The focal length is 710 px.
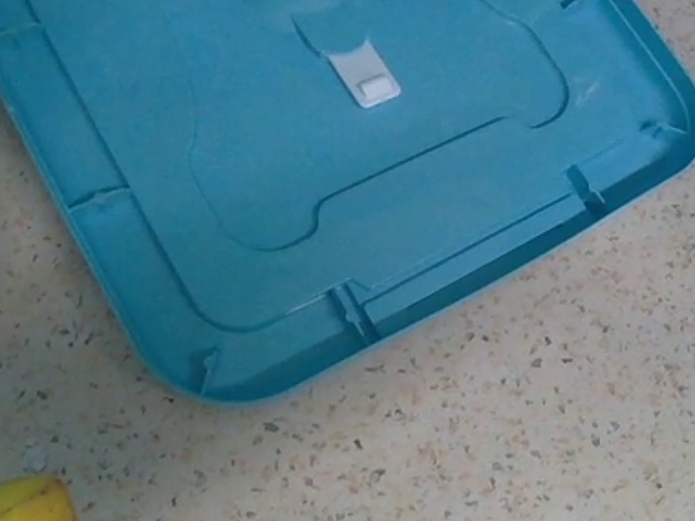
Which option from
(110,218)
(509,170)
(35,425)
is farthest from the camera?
(509,170)

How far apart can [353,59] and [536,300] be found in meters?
0.12

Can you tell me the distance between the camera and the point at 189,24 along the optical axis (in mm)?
283

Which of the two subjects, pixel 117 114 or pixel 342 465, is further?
pixel 117 114

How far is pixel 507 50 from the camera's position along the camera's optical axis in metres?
0.30

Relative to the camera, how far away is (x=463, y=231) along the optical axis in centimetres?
26.4

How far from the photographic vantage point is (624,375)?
0.26 meters

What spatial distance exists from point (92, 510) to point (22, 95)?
0.15 metres

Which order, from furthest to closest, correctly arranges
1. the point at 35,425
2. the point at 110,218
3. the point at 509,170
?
the point at 509,170, the point at 110,218, the point at 35,425

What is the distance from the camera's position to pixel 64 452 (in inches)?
9.07

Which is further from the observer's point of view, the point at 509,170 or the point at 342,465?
the point at 509,170

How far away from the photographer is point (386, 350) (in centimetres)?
25.2

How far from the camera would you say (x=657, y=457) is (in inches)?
9.74

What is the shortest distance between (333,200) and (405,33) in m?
0.08

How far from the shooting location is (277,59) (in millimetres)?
282

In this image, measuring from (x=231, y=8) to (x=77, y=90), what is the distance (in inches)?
2.66

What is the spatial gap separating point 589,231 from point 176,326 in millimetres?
150

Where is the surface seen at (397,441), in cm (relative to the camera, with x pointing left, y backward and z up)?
(-1.7, -24.1, -6.1)

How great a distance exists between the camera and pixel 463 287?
25.4 centimetres

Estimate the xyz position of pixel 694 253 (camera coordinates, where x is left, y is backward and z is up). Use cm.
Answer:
(-14.2, -27.9, 0.3)

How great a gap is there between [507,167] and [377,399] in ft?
0.34

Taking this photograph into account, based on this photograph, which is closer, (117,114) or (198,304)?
(198,304)

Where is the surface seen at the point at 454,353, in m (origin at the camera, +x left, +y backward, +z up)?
(-0.039, -0.254, -0.034)
